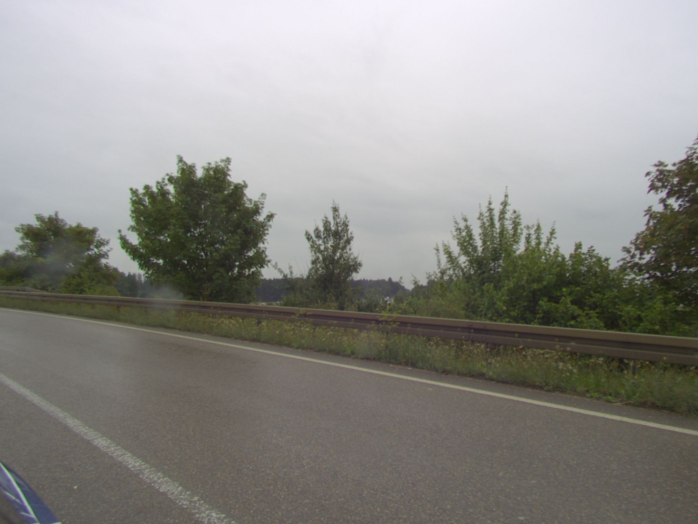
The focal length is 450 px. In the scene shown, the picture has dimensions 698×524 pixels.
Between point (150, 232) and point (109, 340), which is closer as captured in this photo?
point (109, 340)

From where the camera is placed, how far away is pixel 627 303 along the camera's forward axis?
7735 millimetres

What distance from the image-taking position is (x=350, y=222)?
54.6 ft

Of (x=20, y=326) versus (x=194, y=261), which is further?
(x=194, y=261)

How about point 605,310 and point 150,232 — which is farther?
point 150,232

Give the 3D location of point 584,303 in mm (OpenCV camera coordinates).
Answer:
(4717, 809, 8721)

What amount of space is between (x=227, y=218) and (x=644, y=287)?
1500cm

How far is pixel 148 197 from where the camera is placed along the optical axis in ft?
60.4

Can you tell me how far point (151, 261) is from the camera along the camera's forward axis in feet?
62.0

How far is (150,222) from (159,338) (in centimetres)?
888

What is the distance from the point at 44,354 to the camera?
8.48m

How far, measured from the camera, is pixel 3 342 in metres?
10.2

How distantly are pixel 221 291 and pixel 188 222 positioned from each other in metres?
2.89

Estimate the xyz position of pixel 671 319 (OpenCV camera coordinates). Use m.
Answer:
(5.32, 0.91, 7.12)

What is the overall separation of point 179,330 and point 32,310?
1107cm

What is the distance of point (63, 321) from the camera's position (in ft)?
48.1

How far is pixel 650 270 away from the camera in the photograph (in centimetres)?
840

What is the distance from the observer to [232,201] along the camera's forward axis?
1876 centimetres

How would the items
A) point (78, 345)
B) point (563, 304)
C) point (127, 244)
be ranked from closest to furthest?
1. point (563, 304)
2. point (78, 345)
3. point (127, 244)

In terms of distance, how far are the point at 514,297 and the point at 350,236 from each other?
305 inches

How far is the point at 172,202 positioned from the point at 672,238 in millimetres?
18383

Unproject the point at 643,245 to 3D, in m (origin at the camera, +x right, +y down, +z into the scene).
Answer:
(6.28, -0.34, 9.26)

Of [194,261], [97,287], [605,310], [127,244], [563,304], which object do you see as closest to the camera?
[605,310]
